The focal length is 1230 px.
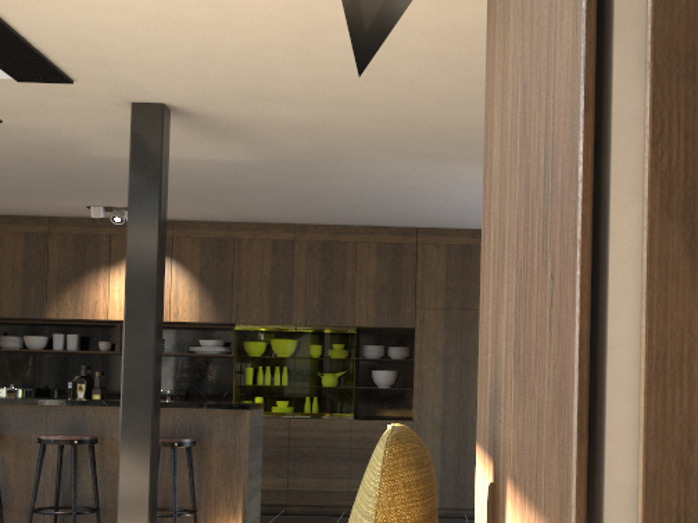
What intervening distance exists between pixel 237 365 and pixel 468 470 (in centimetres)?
247

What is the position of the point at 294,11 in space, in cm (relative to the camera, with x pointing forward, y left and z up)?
(513, 21, 101)

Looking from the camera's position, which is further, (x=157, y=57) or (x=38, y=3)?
(x=157, y=57)

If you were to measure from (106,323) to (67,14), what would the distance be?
7151 millimetres

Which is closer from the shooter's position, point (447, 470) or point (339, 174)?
point (339, 174)

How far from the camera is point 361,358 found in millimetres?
11978

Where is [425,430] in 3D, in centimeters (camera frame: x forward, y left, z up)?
(1146, -71, -159)

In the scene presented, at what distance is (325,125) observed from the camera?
287 inches

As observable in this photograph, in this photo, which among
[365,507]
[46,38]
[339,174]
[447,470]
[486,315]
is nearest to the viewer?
[365,507]

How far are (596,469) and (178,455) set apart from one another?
7.70 metres

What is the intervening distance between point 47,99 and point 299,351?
18.0 feet

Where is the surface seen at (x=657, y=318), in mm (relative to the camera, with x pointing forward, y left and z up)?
(1153, -294, -54)

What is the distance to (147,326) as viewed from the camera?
678 centimetres

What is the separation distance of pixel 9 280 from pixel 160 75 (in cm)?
609

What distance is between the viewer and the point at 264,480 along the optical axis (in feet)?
37.8

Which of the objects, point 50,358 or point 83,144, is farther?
point 50,358

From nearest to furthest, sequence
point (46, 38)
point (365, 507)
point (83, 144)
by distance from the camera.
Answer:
point (365, 507) → point (46, 38) → point (83, 144)

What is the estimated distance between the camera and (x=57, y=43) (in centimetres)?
580

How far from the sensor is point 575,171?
1.22 meters

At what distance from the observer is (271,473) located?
11.5 meters

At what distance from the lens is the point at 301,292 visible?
38.3 ft

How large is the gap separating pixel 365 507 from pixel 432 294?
9.29 m

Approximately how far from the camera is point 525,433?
1.75 m
